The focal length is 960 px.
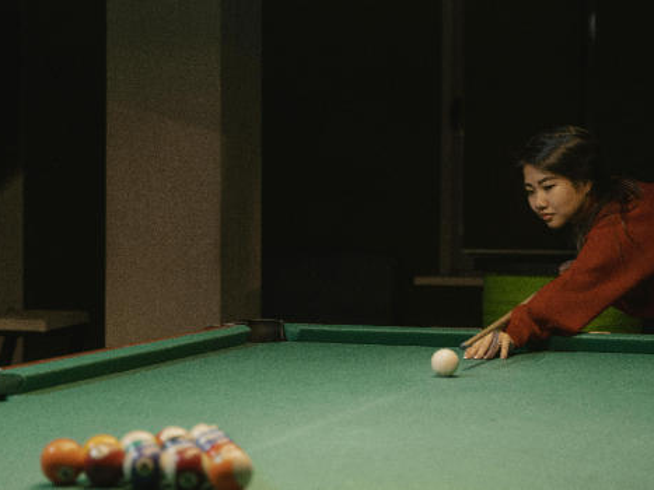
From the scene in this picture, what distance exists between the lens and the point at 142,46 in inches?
169

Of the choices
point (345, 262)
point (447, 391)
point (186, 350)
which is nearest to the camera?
point (447, 391)

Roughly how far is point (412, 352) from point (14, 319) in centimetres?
263

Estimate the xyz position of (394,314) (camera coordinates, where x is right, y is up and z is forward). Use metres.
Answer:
(0.35, -0.36, 5.01)

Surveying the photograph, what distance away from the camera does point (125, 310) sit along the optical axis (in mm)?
4367

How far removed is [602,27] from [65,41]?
2.97 metres

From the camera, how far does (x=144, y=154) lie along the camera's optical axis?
431cm

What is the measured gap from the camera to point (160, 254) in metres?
4.30

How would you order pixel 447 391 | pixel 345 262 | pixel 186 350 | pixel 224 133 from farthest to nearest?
1. pixel 345 262
2. pixel 224 133
3. pixel 186 350
4. pixel 447 391

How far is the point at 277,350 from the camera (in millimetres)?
2429

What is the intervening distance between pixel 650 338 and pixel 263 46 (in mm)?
3594

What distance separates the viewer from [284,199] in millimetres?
5491

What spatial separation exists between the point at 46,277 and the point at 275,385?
159 inches

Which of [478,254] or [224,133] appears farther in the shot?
[478,254]

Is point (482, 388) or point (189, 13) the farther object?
point (189, 13)

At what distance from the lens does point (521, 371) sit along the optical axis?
2.07 meters

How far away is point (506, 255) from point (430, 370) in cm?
313

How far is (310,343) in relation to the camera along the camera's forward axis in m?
2.56

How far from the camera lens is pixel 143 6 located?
168 inches

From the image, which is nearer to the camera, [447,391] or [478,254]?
[447,391]

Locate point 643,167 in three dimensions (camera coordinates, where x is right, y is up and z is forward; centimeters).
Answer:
(161, 40, 480)

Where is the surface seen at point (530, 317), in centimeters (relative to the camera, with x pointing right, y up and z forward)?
(50, -18, 235)

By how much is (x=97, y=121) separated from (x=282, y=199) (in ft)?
3.69
